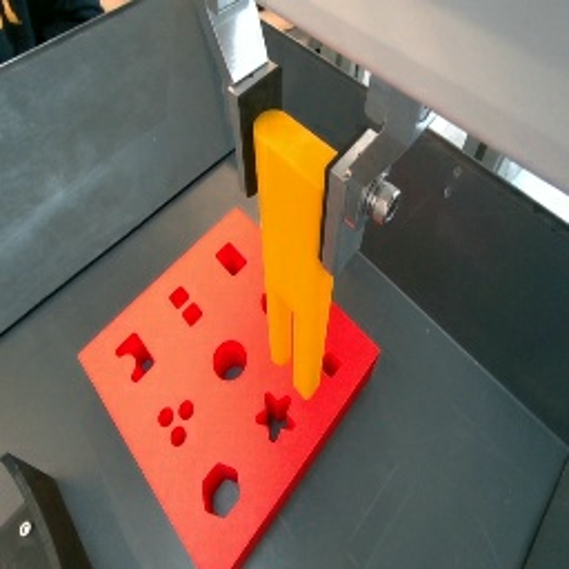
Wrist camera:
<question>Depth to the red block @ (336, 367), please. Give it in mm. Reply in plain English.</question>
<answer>The z-distance from the camera to the red block @ (336, 367) is 369 mm.</answer>
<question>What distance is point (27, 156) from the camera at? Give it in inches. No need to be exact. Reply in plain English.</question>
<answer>Point (27, 156) lies at roughly 18 in from the camera.</answer>
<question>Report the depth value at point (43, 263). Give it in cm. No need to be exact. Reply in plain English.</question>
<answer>Point (43, 263) appears at a camera distance of 45 cm.</answer>
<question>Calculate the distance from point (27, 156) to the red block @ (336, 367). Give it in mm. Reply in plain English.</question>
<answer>distance from point (27, 156) to the red block @ (336, 367) is roughly 439 mm</answer>
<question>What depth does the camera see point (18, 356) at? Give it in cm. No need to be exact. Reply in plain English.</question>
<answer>The estimated depth of point (18, 356) from the camera is 42 cm.</answer>
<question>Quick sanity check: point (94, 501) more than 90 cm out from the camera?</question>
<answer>no</answer>
